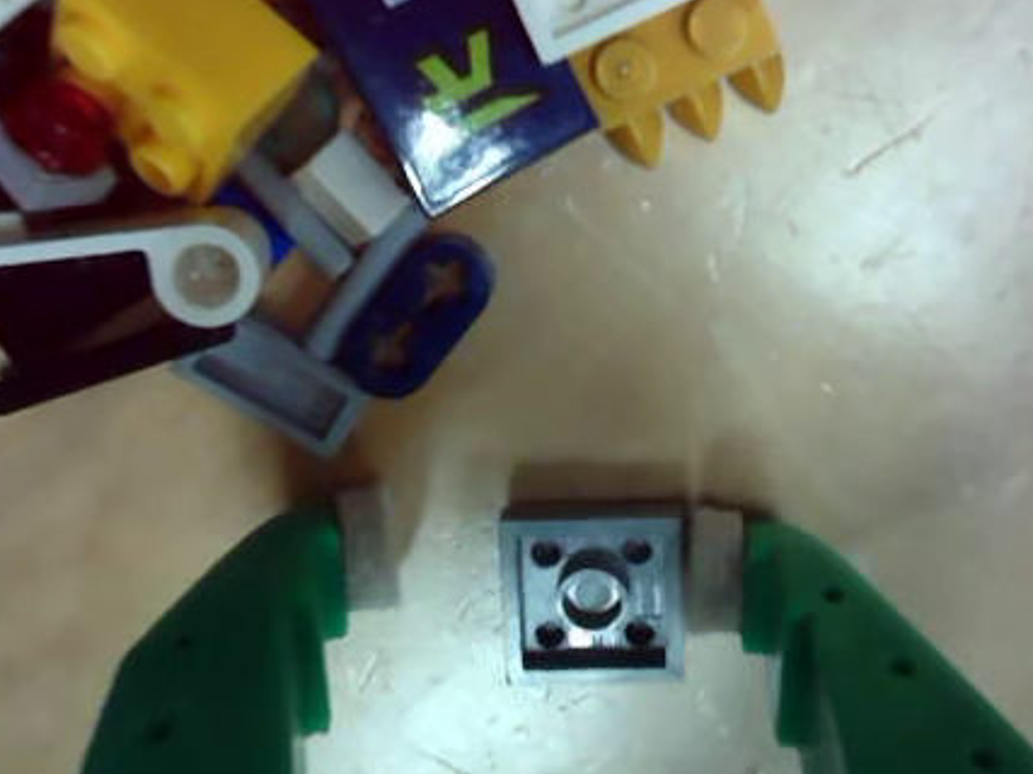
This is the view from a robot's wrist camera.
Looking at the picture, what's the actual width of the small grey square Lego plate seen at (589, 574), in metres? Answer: ~0.027 m
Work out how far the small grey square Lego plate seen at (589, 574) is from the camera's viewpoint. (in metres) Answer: ~0.128 m
